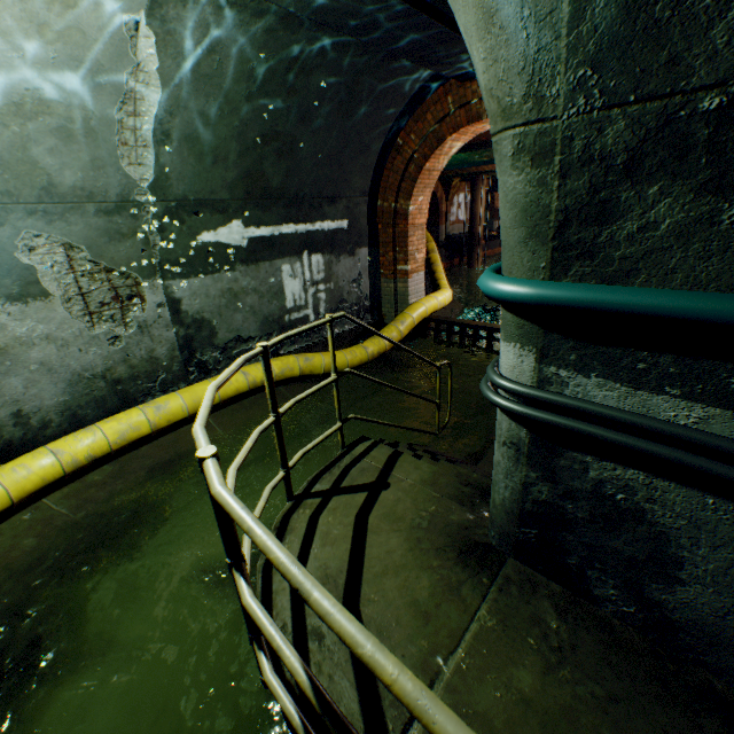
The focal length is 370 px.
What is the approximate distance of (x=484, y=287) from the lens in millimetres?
1689

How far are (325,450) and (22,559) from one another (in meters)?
3.14

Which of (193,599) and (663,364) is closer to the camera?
(663,364)

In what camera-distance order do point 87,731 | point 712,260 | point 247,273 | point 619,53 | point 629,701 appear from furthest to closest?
1. point 247,273
2. point 87,731
3. point 629,701
4. point 712,260
5. point 619,53

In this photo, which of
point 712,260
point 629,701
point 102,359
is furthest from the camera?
point 102,359

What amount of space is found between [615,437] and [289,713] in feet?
5.44

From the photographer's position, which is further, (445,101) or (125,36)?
(445,101)

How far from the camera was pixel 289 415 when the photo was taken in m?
5.65

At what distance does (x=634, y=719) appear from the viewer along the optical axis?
59.4 inches

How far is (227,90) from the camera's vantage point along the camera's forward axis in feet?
13.7

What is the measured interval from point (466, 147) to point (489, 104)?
11.3m

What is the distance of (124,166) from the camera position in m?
4.05

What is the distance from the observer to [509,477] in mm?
2047

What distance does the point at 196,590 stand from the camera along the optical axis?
3.23 metres

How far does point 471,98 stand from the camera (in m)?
5.76

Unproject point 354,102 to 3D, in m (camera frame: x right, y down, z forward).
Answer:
(-0.18, -3.90, 5.41)

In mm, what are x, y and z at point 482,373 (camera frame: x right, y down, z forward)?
(2207, 121, 7027)

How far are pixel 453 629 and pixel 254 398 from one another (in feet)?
15.1

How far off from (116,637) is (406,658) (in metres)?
2.55

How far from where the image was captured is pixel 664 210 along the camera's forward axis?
1.20 m

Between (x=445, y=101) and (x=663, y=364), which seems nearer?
(x=663, y=364)

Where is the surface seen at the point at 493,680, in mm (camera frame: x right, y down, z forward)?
(573, 1418, 1659)

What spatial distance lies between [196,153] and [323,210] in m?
2.41
